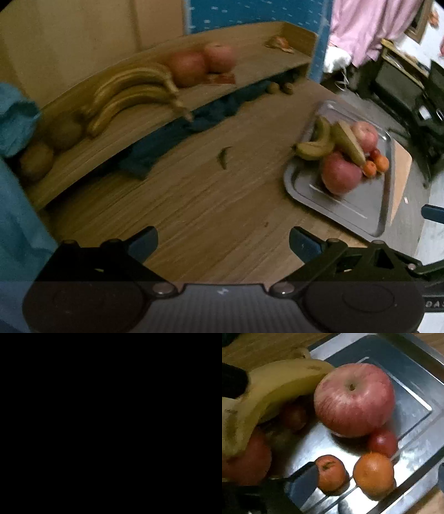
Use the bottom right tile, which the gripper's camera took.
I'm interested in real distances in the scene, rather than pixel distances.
1. how far between pixel column 271, row 470 and pixel column 436, row 488
15.3 cm
2. Range to pixel column 436, row 488?
17.6 cm
3. Using depth, how far is pixel column 421, row 434 from pixel column 264, row 390?
14.3 cm
4. How far from the camera would you say pixel column 271, row 470 is?
22.2 cm
5. Identify whichever of pixel column 421, row 434 and pixel column 369, row 406 lies farther from the camera.
pixel column 421, row 434
6. From the camera's viewpoint, is pixel column 264, row 390 closer in than pixel column 429, row 388?
yes
7. Depth reading at pixel column 414, row 402?
22.1 cm
